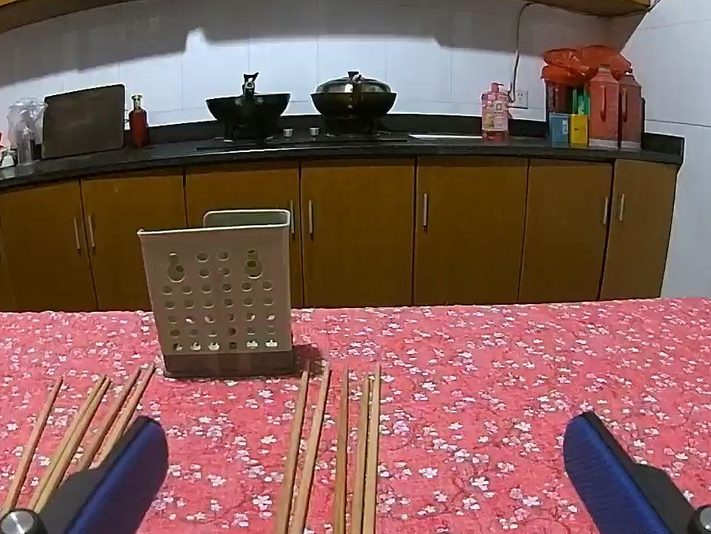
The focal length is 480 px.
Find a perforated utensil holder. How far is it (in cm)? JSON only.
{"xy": [220, 281], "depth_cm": 40.0}
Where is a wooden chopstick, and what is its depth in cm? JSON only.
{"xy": [320, 411], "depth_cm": 37.6}
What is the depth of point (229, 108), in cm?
156.1
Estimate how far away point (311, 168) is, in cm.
149.1
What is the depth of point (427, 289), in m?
1.697
